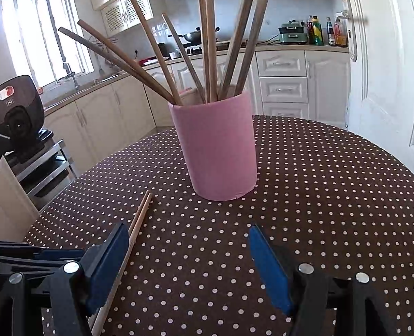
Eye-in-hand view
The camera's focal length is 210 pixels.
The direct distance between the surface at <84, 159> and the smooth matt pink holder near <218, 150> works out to 61.1 inches.
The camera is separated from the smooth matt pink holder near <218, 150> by 7.5 inches.
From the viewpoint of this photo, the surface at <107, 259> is 3.1 inches away.
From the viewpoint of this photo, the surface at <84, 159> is 55.8 inches away.
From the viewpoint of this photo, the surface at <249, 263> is 6.0 inches away.
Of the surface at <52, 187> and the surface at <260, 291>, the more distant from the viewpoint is the surface at <52, 187>.
